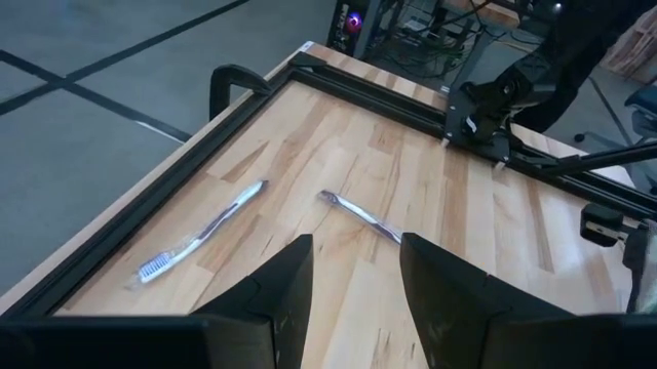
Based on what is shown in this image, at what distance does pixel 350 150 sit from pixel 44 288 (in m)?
0.40

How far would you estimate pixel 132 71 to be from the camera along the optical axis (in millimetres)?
1919

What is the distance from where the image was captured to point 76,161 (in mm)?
1406

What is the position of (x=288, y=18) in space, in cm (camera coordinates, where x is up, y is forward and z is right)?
(151.0, 295.6, -37.2)

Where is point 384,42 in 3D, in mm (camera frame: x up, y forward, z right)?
(1097, 2501, 407)

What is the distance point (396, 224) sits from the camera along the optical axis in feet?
1.45

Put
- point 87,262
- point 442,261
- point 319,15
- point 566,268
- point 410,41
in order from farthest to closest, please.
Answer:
point 319,15 > point 410,41 > point 566,268 > point 87,262 > point 442,261

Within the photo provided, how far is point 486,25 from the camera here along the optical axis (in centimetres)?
155.7

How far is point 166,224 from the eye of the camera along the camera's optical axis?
1.179 ft

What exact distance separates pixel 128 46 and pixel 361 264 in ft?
7.73

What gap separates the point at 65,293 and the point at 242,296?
0.31m

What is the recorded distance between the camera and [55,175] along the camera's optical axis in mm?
1337

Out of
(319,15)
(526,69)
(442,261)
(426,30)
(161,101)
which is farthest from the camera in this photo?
(319,15)

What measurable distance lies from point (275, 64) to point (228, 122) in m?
2.05

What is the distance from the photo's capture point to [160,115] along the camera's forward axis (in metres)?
1.73

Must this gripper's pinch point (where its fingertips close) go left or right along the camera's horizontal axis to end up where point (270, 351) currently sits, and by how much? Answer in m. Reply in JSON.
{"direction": "left", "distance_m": 0.020}

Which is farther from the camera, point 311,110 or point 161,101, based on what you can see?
point 161,101

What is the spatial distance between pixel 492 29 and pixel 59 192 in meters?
2.00

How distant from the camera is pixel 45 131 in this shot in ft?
4.83

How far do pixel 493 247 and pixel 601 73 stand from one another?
4894mm

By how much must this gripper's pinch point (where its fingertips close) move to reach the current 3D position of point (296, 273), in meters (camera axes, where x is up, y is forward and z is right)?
(0.000, -0.034, -0.018)

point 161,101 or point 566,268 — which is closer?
point 566,268

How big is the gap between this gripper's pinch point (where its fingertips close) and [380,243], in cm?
31.4

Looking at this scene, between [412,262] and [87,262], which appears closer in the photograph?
[412,262]

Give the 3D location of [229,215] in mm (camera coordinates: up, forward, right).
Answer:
(-32, 382, -116)

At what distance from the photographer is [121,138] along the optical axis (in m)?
1.55

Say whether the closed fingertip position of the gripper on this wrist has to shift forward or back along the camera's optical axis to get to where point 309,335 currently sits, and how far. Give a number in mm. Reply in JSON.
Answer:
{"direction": "forward", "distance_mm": 208}
